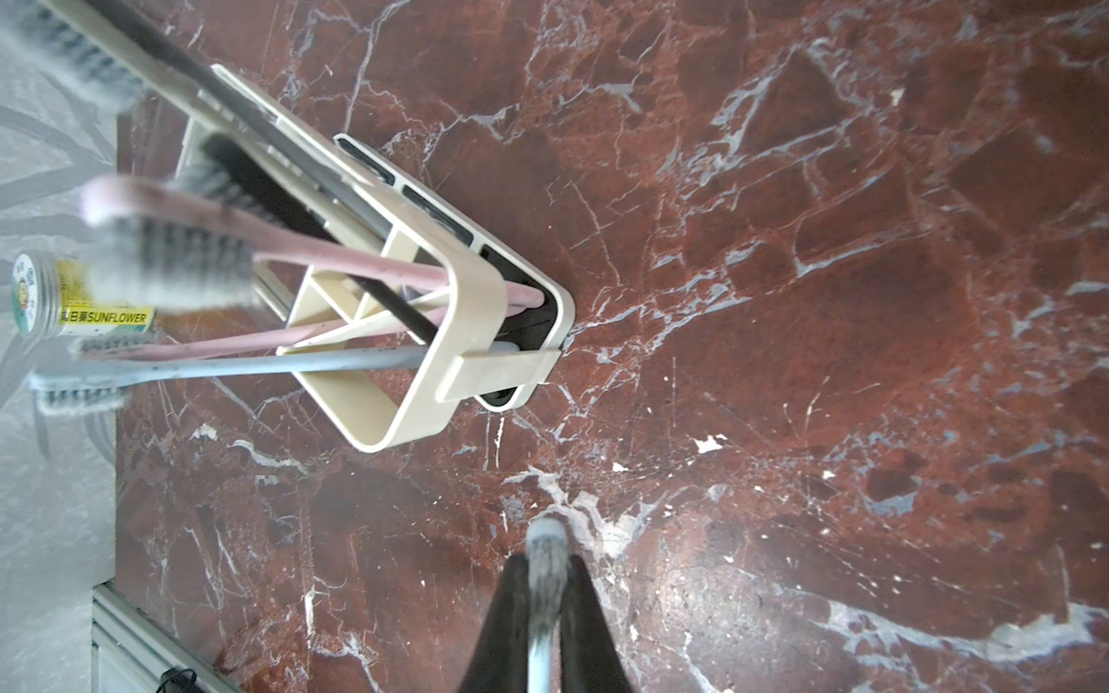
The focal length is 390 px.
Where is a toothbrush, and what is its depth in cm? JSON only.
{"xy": [182, 249], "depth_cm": 6.0}
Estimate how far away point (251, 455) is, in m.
0.378
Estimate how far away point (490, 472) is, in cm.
26.1
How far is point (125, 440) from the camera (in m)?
0.494
